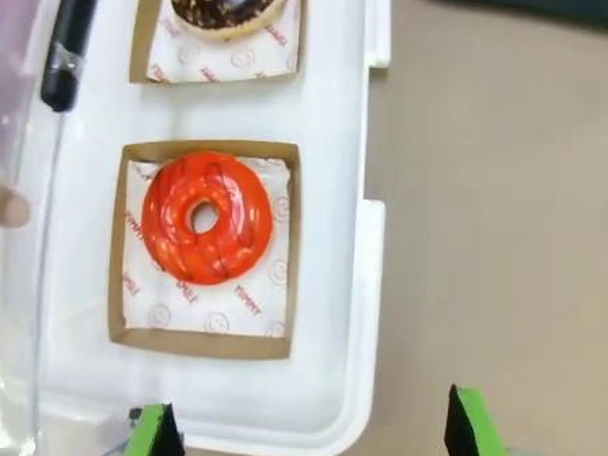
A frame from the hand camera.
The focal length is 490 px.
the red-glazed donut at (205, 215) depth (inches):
13.5
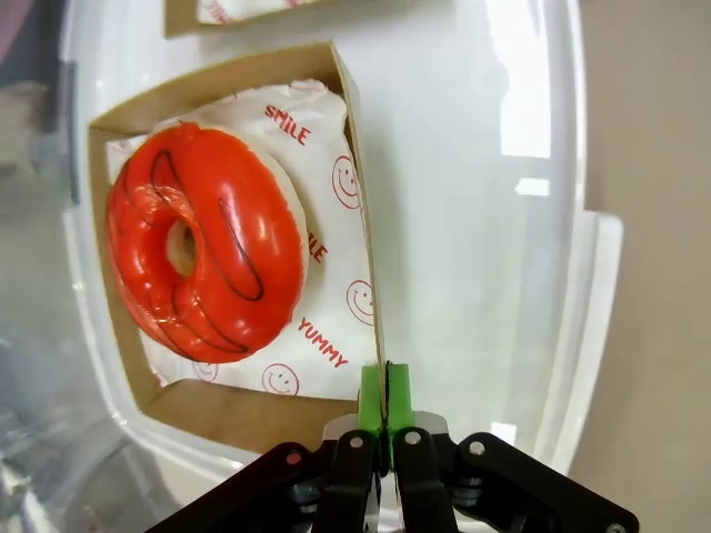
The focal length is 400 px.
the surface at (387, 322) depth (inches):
7.3
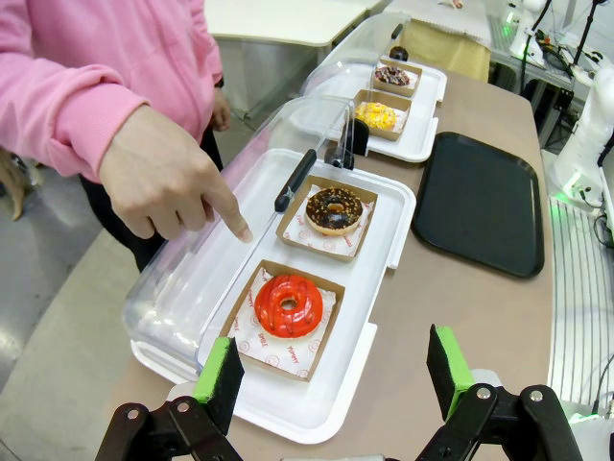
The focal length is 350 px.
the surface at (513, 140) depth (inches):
29.4
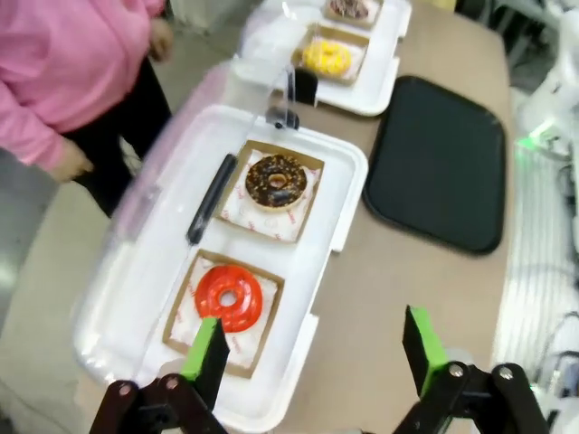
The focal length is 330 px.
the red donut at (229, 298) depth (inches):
17.3
